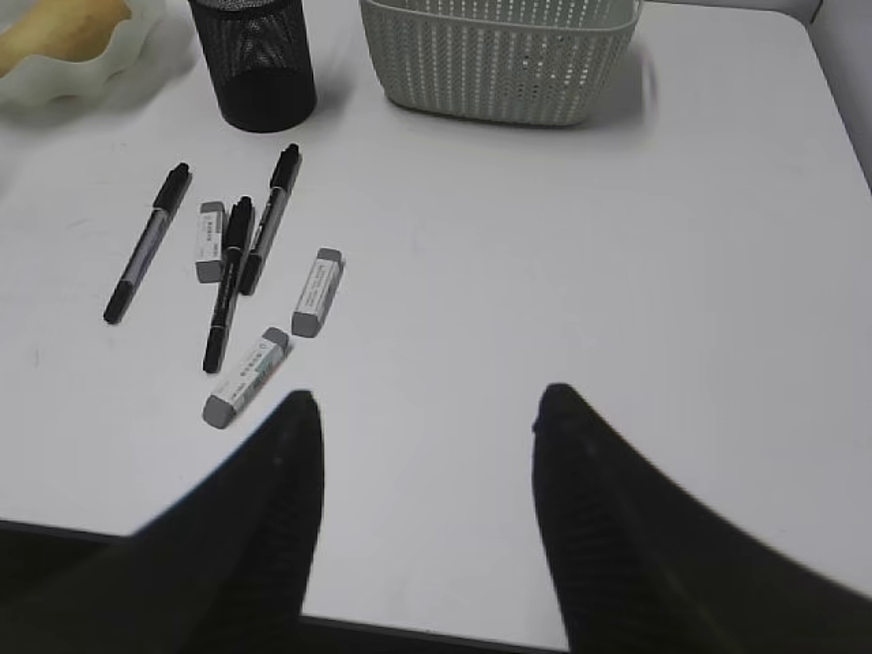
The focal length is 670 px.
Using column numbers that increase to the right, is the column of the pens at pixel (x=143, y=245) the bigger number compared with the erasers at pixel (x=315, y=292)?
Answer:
no
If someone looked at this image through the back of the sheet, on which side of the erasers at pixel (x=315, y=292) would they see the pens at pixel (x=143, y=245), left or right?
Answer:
right
